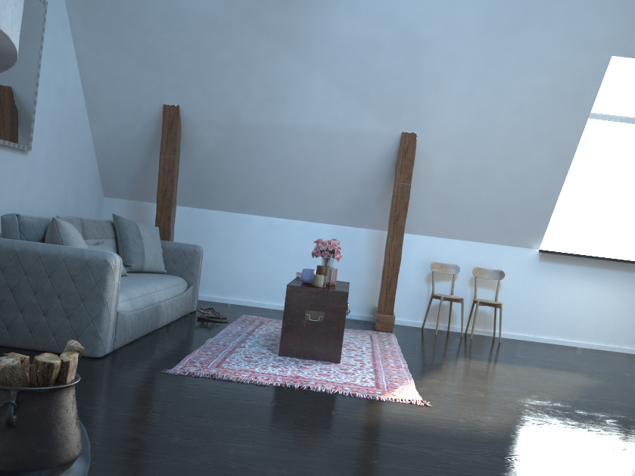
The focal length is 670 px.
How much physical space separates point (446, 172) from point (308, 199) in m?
1.40

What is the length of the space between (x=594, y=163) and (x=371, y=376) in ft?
67.1

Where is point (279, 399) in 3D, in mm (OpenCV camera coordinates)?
(-193, 830, 3437)

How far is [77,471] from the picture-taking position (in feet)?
7.39

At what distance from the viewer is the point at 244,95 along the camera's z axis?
611cm

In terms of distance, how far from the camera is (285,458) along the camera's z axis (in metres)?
2.58

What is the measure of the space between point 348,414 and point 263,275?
381 cm

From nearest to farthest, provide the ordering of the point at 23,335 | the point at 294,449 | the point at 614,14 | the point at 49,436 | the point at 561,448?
the point at 49,436, the point at 294,449, the point at 561,448, the point at 23,335, the point at 614,14

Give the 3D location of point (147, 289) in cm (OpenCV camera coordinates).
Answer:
(-123, 37, 491)

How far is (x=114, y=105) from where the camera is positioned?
6349mm

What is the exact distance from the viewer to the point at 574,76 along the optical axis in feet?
18.4

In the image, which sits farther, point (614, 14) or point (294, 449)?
point (614, 14)

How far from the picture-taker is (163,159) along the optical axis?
6.36 metres

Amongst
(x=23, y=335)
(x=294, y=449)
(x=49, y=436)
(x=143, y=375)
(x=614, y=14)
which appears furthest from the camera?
(x=614, y=14)

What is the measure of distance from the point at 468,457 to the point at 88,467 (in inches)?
60.5

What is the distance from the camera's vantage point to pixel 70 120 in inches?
240

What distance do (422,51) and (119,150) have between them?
3112 millimetres

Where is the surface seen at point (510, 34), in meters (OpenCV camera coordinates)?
(1.57, -1.66, 5.44)

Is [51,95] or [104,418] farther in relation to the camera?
[51,95]

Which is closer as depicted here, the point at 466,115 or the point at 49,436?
the point at 49,436

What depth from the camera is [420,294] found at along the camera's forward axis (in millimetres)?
6941

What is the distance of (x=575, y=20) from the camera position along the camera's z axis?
17.4 feet

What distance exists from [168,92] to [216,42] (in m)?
0.72
